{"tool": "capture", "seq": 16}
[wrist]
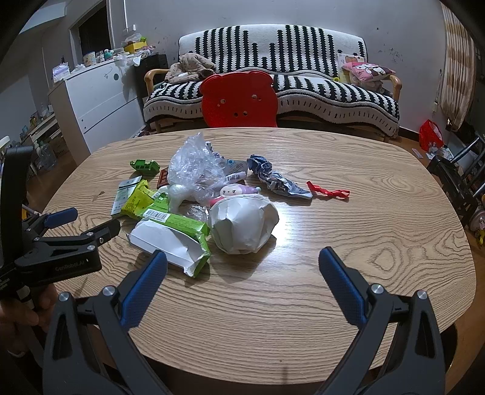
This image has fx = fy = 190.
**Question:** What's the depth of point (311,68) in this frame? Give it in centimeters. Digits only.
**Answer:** 109.3

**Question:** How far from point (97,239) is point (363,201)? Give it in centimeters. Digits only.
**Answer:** 38.0

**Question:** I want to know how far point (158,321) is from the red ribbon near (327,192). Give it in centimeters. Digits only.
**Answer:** 31.7

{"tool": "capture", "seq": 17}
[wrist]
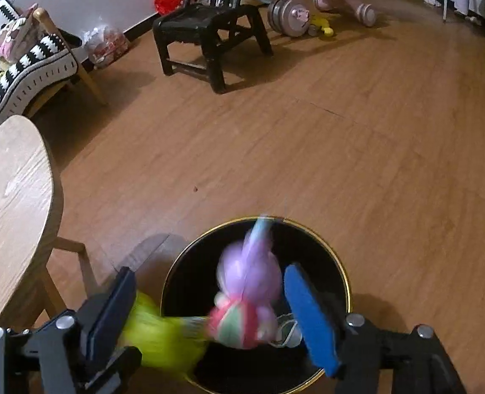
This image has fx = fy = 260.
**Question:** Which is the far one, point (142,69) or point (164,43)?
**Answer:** point (142,69)

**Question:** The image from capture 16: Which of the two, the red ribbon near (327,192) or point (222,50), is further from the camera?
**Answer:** point (222,50)

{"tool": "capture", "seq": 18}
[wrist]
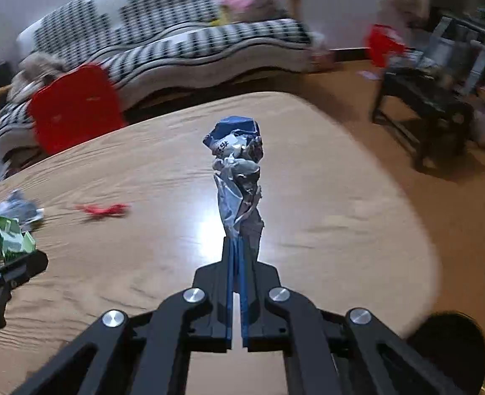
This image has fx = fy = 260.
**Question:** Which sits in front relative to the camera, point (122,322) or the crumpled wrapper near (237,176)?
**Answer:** point (122,322)

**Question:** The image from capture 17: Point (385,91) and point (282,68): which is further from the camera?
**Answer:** point (282,68)

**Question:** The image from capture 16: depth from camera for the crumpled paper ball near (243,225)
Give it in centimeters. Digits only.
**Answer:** 20.0

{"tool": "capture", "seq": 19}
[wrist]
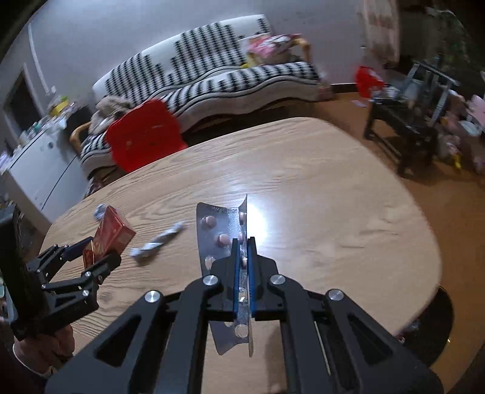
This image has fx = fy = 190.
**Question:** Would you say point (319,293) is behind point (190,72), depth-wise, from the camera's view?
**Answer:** no

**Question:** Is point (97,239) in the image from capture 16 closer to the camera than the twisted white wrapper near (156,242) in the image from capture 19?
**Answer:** yes

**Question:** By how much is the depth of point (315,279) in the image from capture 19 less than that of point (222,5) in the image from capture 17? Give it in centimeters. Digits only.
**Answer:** 69.6

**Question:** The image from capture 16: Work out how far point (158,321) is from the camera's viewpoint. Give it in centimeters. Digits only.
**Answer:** 17.1

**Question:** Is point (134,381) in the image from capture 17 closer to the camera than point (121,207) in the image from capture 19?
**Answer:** no

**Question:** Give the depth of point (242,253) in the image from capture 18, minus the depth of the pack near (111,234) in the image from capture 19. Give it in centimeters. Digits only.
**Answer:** -5.1

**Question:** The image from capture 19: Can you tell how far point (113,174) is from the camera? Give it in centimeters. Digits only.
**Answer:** 111.3

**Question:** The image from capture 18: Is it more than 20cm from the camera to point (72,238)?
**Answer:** yes

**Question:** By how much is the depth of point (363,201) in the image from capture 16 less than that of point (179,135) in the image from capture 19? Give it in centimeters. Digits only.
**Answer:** 49.2

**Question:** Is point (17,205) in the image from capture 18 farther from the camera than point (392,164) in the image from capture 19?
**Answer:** no

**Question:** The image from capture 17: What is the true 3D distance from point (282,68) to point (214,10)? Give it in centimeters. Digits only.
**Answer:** 38.5

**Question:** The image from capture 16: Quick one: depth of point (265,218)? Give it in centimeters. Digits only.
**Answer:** 21.6

